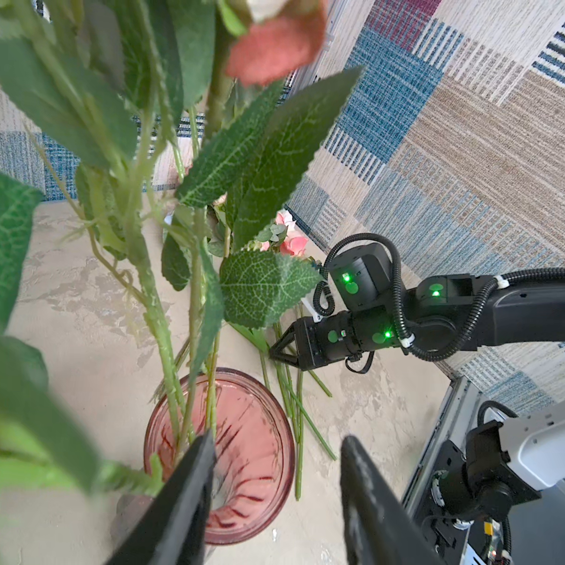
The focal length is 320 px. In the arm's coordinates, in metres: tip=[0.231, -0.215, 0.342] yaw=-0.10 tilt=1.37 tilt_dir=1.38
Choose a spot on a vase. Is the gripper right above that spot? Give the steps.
Vase: pixel (256, 446)
Spot straight below the gripper: below the image
Offset right in the image ≈ 0.042 m
Offset up in the image ≈ 0.068 m
Image right, in the arm's axes = (cos(yaw), sin(yaw)) = (cos(-0.10), sin(-0.10)) = (0.995, -0.100)
Image up, in the arm's axes = (-sin(yaw), cos(yaw)) = (0.100, 0.995)
Move = offset right × image right + offset up × image up = 0.042 × (0.995, -0.100) + 0.068 × (0.100, 0.995) = (0.049, 0.063) m
New position = tip + move = (0.231, -0.215) + (0.049, 0.063) = (0.280, -0.152) m
Distance to move = √(0.049² + 0.063²) = 0.080 m
Lined up (within 0.02 m)? 0.080 ≥ 0.02, so no
